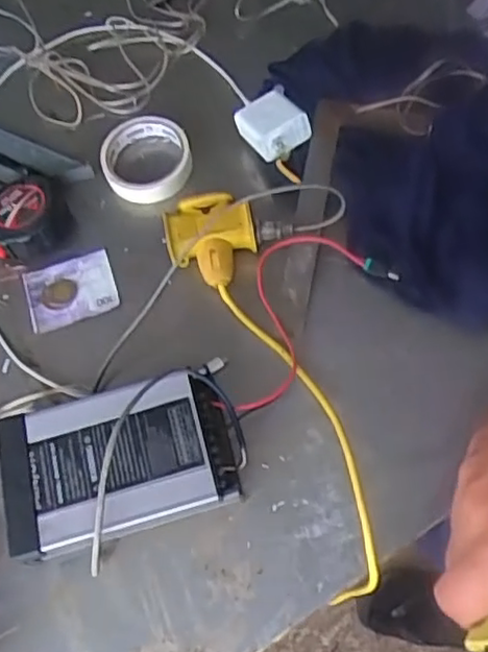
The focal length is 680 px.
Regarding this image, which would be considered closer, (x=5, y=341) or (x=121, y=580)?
(x=121, y=580)

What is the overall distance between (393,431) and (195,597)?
0.685ft

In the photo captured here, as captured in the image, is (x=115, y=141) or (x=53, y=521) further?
(x=115, y=141)

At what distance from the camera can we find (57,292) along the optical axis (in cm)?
66.1

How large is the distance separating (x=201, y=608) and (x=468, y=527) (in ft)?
0.959

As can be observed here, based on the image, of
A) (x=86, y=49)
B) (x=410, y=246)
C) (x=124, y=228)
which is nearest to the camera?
(x=410, y=246)

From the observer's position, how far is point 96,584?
563mm

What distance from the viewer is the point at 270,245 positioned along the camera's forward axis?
2.133 ft

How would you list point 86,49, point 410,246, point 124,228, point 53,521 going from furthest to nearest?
point 86,49 > point 124,228 > point 410,246 > point 53,521

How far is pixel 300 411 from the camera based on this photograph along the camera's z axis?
23.31 inches

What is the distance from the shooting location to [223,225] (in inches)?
24.19

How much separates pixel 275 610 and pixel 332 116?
1.461 feet

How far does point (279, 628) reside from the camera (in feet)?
1.745

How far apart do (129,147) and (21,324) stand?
0.229 meters

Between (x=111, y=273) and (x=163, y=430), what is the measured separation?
0.632 ft

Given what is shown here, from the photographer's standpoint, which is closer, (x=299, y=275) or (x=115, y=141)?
(x=299, y=275)

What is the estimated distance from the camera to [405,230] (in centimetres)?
62.6

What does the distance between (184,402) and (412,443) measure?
0.197m

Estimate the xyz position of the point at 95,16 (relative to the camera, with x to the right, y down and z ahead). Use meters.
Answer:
(-0.180, -0.375, 0.811)

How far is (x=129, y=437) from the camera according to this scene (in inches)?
21.54

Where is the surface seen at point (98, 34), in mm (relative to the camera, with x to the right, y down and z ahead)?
(-176, -351, 811)

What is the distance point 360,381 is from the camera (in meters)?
0.602

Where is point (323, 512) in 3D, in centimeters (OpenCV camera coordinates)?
(6.4, 15.0, 55.9)
